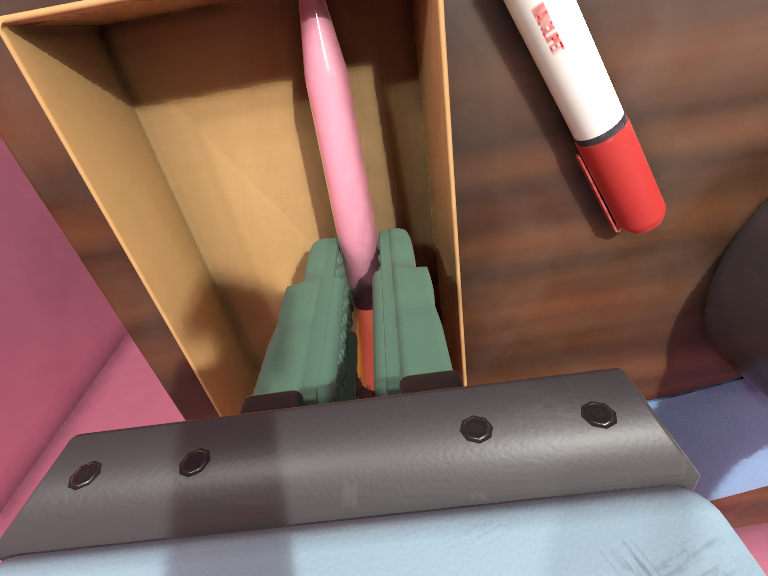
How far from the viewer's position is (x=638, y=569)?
0.138 ft

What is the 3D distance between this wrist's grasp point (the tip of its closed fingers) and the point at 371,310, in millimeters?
17

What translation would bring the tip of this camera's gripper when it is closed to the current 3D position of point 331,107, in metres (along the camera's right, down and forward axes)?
(-0.008, -0.043, -0.038)

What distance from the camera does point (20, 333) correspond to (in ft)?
1.837

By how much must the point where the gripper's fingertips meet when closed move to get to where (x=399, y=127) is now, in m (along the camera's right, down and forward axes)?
(0.013, -0.050, -0.006)

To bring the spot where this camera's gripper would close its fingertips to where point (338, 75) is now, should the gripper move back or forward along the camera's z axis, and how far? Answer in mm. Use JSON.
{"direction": "back", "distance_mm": 41}

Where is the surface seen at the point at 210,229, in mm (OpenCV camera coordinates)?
(-70, -23, 163)

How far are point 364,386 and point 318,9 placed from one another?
0.128 metres

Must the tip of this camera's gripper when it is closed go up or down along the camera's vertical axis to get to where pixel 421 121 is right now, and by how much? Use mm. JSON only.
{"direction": "up", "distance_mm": 52}

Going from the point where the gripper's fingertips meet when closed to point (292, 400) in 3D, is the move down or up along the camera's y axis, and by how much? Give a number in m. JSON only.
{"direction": "down", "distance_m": 0.031}

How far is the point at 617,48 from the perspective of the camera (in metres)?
0.141

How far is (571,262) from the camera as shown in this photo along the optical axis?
18.7 centimetres

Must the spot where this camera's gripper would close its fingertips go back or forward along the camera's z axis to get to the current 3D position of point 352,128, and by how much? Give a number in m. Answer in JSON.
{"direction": "back", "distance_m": 0.033}

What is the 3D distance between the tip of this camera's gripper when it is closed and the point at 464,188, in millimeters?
52

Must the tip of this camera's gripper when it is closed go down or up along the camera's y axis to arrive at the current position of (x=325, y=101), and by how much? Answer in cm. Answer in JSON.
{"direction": "up", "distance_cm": 4.4}

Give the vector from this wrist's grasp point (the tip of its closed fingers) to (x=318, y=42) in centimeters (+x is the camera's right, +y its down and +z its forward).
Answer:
(-1.0, -5.7, -4.5)

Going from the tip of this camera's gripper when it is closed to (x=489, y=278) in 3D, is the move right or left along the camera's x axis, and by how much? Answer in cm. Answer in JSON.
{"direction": "right", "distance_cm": 5.6}

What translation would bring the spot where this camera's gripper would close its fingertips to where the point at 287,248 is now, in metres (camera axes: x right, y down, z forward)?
(-0.033, -0.008, 0.017)
